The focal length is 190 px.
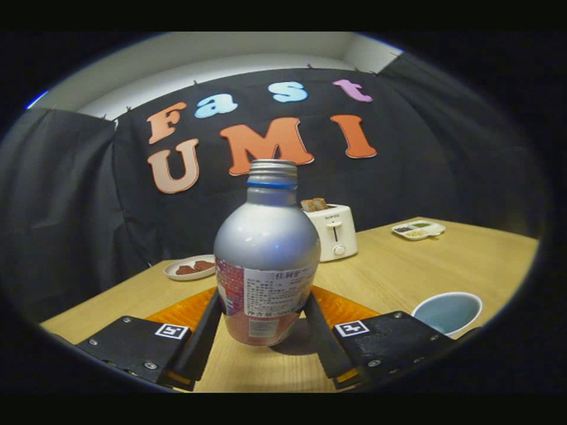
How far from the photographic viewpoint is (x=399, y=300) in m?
0.24

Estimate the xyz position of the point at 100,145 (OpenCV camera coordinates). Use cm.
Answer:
(-108.5, -50.6, 70.6)

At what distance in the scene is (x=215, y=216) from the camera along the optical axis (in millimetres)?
879

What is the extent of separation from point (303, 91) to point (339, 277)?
959 mm

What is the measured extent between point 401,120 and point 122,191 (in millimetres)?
1627

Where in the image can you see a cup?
[448, 313]

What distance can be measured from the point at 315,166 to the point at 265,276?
31.68 inches

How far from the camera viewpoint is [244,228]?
0.334 ft

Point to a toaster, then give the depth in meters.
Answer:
(335,232), 0.490 meters

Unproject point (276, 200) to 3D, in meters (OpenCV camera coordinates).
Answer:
(-0.004, -0.007, 0.108)

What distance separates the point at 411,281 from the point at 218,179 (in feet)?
2.81

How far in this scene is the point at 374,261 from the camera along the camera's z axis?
0.43 meters

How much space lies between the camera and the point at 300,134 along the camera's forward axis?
82.5 cm

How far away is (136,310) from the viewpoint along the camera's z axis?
31.6cm

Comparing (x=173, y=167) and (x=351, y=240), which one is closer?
(x=351, y=240)

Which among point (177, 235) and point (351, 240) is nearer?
point (351, 240)

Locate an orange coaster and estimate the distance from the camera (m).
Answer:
(345, 310), 0.101 m

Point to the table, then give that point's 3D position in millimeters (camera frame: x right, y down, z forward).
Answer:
(404, 265), at (277, 130, 358)

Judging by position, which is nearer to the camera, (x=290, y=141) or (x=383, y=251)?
(x=383, y=251)

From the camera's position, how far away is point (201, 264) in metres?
0.60

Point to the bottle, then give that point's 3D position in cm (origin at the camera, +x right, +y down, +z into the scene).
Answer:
(266, 248), at (-0.8, 2.1, 9.7)

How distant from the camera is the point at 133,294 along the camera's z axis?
411mm
